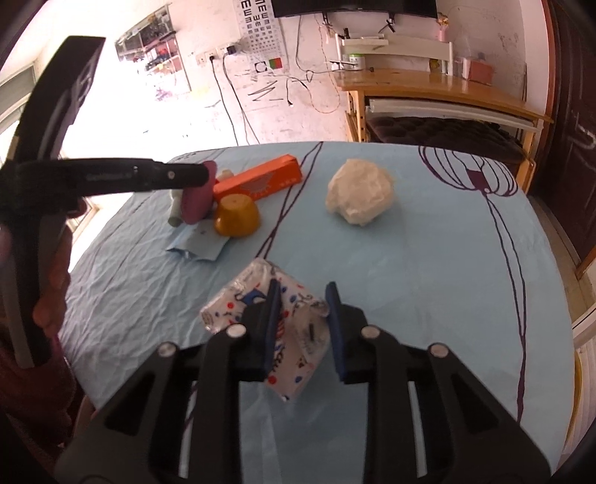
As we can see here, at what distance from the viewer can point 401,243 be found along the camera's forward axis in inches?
6.42

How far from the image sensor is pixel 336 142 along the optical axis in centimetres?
29.3

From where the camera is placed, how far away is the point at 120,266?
0.641 ft

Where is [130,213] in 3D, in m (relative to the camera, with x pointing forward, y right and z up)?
(0.275, -0.259, 0.032)

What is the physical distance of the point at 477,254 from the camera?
0.14 metres

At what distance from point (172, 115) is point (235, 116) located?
0.57 meters

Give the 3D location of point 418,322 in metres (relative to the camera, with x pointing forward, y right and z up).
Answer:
(0.119, 0.070, -0.053)

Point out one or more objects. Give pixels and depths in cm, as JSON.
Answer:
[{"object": "orange cap", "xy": [237, 216], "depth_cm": 18.3}, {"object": "crumpled white wad", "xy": [360, 196], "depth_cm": 16.7}, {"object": "light blue sheet", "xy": [197, 248], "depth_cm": 18.1}, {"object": "printed plastic wrapper", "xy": [231, 309], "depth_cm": 11.7}]

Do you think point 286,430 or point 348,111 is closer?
point 286,430

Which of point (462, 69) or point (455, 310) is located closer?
point (455, 310)

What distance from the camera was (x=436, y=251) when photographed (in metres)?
0.15

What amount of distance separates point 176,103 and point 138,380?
1892 millimetres

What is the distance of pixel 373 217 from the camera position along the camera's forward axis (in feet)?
0.55

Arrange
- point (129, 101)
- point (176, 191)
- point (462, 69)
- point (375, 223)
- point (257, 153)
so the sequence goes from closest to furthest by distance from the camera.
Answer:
point (375, 223) → point (176, 191) → point (257, 153) → point (462, 69) → point (129, 101)

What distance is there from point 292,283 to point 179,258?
5.09 inches

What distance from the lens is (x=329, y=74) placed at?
44.63 inches

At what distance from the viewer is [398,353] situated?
65mm

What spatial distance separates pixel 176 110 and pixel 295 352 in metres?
1.90
